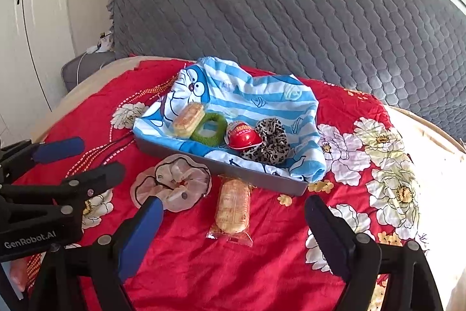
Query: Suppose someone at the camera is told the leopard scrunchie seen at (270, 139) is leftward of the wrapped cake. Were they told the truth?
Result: no
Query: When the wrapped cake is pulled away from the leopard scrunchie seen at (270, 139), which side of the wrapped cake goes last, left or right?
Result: right
